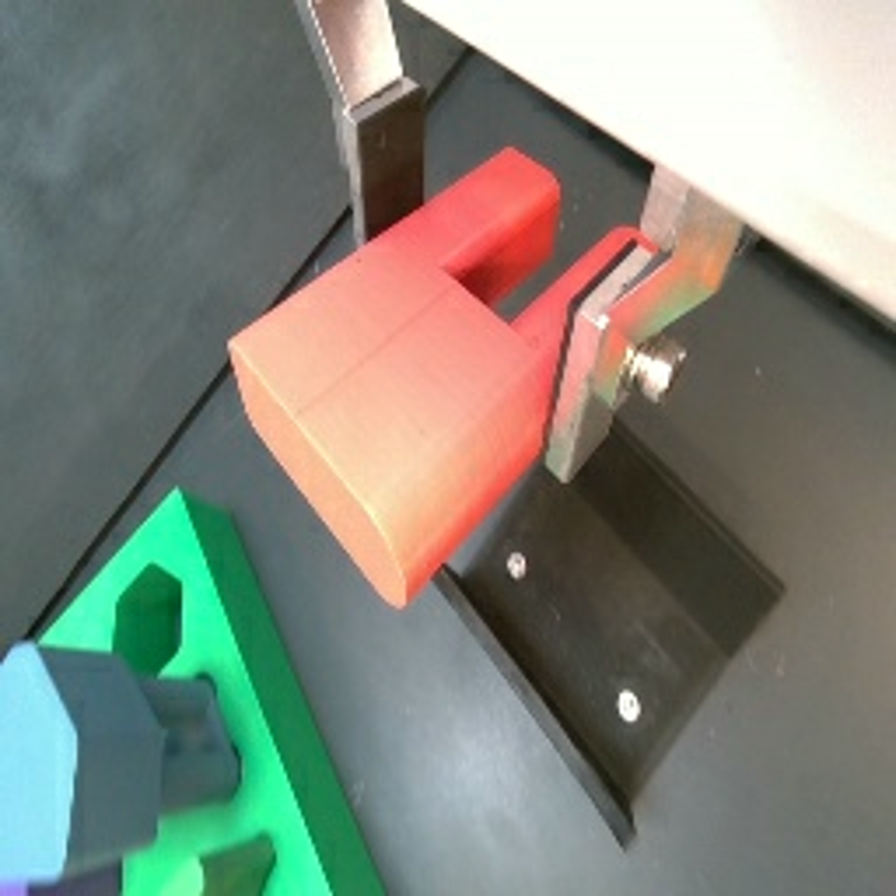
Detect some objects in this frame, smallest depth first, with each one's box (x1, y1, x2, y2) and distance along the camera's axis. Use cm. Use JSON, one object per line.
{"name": "black metal bracket", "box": [434, 424, 784, 847], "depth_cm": 28.3}
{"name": "green plastic board", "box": [42, 490, 385, 896], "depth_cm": 30.8}

